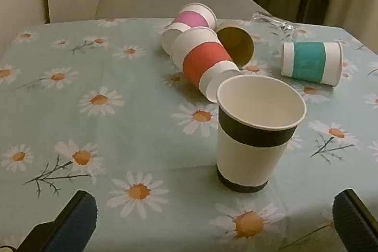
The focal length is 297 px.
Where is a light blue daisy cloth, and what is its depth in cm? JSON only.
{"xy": [72, 117], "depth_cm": 32.6}
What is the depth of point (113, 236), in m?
0.217
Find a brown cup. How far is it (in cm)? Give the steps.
Pixel: (237, 40)
Edges: (224, 21), (249, 60)
Size in the image = sqrt((249 - 224)^2 + (60 - 21)^2) = 46 px
Real size: about 7.2 cm
Distance from the camera = focal length * real size / size in the image = 297 * 7.2 / 46 = 46.5 cm
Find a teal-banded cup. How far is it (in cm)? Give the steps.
Pixel: (311, 63)
Edges: (310, 82), (313, 41)
Size in the image = sqrt((313 - 310)^2 + (82 - 41)^2) = 41 px
Real size: about 6.3 cm
Distance from the camera = focal length * real size / size in the image = 297 * 6.3 / 41 = 45.6 cm
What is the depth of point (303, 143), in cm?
33.9
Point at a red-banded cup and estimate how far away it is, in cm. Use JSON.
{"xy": [206, 66], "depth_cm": 36.1}
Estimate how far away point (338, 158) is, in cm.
32.3
